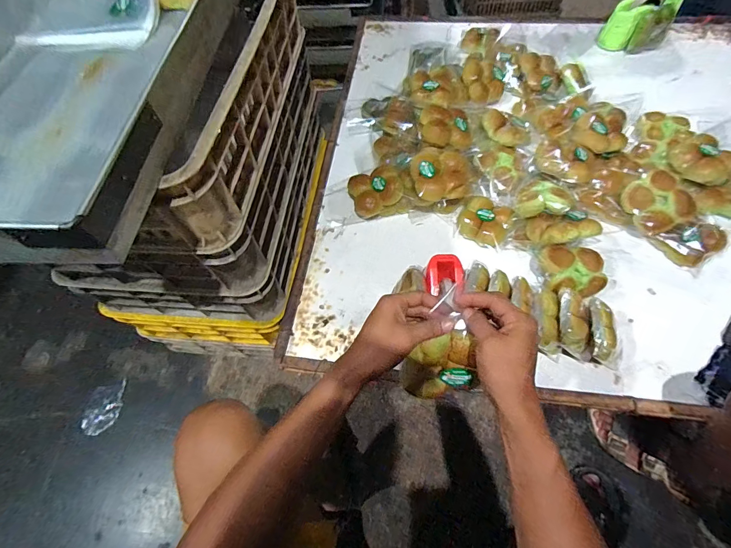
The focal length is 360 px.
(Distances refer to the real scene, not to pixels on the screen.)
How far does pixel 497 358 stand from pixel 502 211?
1.565ft

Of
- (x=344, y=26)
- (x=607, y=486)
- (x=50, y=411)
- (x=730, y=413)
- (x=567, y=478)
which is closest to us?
(x=567, y=478)

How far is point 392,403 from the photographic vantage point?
86.8 cm

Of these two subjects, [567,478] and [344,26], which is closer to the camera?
[567,478]

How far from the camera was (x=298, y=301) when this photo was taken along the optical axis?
722mm

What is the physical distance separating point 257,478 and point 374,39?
125.7 cm

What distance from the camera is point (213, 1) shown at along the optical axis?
490 millimetres

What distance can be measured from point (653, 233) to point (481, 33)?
0.800 meters

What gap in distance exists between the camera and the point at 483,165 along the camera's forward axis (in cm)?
80.3

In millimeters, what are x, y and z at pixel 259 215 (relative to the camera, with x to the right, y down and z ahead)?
(-171, -95, 572)

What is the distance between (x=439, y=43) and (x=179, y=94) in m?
0.984

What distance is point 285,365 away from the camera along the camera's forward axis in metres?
0.667

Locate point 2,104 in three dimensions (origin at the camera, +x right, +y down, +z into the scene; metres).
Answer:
(-0.475, -0.222, 0.465)

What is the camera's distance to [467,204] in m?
0.787

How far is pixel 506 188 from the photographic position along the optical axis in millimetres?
788

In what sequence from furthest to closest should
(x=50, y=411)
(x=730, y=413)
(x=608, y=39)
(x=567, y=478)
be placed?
(x=608, y=39) > (x=50, y=411) > (x=730, y=413) > (x=567, y=478)

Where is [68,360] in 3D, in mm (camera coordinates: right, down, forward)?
(-838, 244, 1002)

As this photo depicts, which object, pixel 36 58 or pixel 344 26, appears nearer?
pixel 36 58

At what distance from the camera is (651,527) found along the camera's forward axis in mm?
716

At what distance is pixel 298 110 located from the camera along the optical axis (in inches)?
29.38

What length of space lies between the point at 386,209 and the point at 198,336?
20.60 inches

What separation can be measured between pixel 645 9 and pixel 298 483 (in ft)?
4.600

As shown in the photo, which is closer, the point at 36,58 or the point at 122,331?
the point at 36,58
